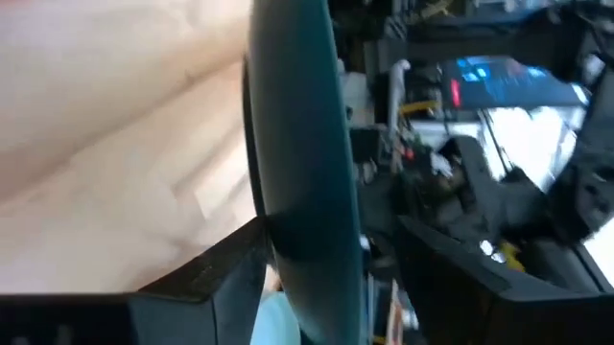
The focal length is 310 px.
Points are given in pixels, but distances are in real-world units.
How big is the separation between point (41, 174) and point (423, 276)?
0.715ft

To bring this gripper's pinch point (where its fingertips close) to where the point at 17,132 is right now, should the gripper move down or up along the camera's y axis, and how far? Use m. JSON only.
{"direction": "up", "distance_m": 0.042}

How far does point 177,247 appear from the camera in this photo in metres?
0.31

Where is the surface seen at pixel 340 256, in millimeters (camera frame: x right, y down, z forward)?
(9, 22, 83)

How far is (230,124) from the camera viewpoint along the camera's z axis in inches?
15.14

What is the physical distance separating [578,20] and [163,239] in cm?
56.7

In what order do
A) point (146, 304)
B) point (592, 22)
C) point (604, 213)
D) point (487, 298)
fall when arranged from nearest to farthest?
point (146, 304) → point (487, 298) → point (604, 213) → point (592, 22)

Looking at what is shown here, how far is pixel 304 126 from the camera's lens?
0.258ft

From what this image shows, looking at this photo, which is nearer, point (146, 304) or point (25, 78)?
point (146, 304)

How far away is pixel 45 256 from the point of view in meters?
0.19

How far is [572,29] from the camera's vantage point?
40.9cm

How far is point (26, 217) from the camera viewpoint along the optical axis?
0.588 ft

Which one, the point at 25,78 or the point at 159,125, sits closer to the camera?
the point at 25,78

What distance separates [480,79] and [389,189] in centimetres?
92.2

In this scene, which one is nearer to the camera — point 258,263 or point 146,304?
point 146,304

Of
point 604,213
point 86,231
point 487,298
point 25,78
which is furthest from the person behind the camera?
point 604,213

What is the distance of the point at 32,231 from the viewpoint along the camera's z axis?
183 millimetres

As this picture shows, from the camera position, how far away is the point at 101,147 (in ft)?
0.73

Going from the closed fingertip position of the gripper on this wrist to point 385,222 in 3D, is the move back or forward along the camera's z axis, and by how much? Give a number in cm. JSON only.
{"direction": "forward", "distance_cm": 14.7}

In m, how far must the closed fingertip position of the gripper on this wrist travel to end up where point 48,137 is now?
0.19

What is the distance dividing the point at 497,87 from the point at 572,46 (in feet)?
1.94

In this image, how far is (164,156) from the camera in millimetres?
281

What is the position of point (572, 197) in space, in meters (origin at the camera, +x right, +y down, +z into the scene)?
(0.224, 0.020, 0.259)

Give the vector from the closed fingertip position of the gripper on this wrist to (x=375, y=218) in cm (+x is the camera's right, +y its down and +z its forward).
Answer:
(4.7, 1.8, 14.9)

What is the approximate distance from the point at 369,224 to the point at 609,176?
21.2 centimetres

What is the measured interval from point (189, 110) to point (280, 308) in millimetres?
248

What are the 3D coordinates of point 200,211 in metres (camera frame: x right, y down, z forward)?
(-0.114, 0.040, 0.339)
